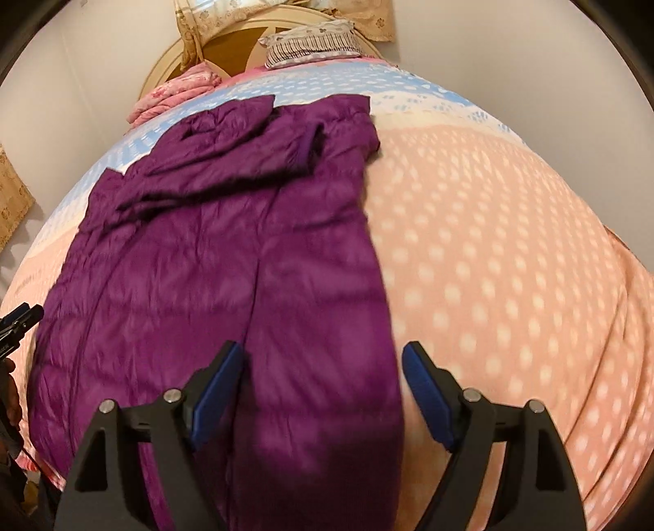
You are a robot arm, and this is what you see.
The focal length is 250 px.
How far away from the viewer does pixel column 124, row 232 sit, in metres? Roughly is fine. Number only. 0.19
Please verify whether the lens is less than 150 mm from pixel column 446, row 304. yes
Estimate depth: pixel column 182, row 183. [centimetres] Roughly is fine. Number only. 20
